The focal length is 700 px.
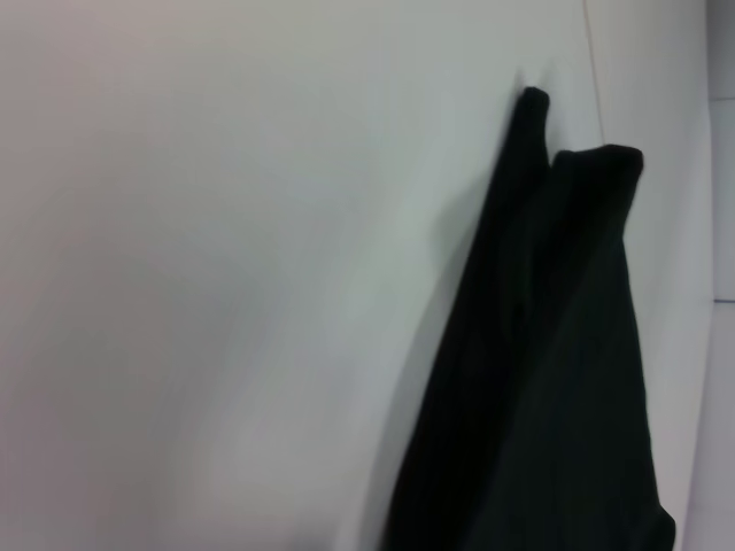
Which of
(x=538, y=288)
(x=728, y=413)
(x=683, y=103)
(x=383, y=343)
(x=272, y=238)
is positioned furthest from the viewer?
(x=728, y=413)

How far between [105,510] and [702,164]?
96.2 centimetres

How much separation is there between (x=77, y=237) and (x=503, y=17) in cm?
21.4

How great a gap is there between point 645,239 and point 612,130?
0.166 metres

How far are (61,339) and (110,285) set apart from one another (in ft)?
0.040

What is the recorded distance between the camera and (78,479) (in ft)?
0.371

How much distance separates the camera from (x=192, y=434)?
0.443ft

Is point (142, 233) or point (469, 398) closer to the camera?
point (142, 233)

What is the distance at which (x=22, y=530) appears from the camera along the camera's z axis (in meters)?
0.105

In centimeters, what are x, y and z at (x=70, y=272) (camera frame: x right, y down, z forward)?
(-4.5, -0.1, 11.0)

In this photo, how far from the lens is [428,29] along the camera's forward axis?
0.715 ft

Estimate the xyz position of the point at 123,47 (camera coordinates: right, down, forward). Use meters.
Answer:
(-0.039, -0.038, 0.116)

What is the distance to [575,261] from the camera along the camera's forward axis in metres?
0.273

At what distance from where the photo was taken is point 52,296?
4.22 inches

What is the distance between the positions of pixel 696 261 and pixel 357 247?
34.05 inches

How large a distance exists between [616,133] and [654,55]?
15.5 cm

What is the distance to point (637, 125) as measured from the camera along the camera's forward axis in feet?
1.753

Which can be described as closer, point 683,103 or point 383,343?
point 383,343

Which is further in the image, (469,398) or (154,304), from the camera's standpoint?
(469,398)

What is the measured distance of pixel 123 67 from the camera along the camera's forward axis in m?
0.117

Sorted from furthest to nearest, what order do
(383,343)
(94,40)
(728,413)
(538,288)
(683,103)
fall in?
(728,413) > (683,103) > (538,288) > (383,343) > (94,40)

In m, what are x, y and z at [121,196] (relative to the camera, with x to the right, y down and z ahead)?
(-0.040, -0.014, 0.117)

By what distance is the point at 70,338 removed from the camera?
0.110 meters
